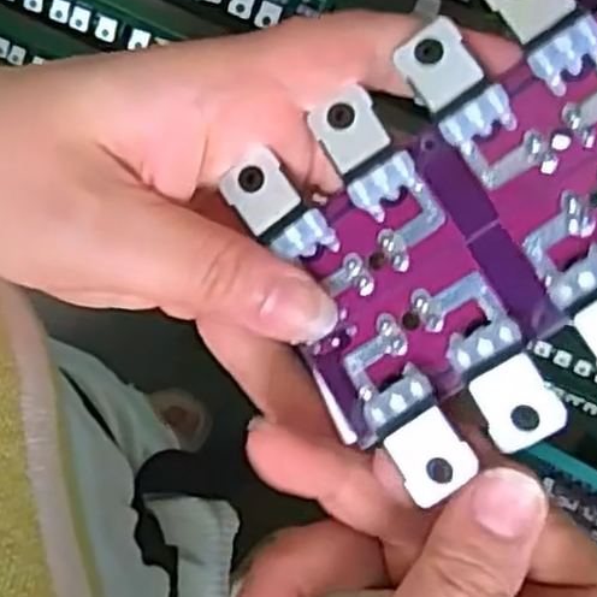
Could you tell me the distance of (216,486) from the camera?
461mm

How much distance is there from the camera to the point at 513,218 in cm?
20.8

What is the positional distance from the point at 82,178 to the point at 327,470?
0.284 ft

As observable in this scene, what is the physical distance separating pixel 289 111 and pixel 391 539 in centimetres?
10.5

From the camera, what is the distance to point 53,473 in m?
0.24

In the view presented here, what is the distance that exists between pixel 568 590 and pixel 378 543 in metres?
0.05

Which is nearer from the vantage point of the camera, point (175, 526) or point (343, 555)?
point (343, 555)

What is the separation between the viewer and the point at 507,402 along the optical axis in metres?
0.20

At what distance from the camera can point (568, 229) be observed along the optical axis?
204 mm

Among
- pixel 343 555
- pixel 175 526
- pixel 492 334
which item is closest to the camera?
pixel 492 334

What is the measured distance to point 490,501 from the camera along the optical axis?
197 mm

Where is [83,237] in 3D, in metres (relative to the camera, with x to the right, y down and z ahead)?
(-0.046, -0.013, 0.201)

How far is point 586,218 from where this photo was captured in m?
0.20

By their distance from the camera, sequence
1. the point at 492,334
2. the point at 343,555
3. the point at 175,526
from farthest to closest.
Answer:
the point at 175,526 > the point at 343,555 > the point at 492,334

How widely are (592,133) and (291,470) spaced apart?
4.04 inches

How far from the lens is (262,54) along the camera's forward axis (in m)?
0.20

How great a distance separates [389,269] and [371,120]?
0.04 meters

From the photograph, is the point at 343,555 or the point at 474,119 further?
the point at 343,555

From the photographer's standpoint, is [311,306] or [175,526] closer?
[311,306]

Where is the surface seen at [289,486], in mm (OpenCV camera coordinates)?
(-2, 43, 217)

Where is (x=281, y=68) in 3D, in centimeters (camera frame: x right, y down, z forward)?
(-0.4, -5.1, 20.1)

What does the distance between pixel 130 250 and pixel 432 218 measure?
6.9cm

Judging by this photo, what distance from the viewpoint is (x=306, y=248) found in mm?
218
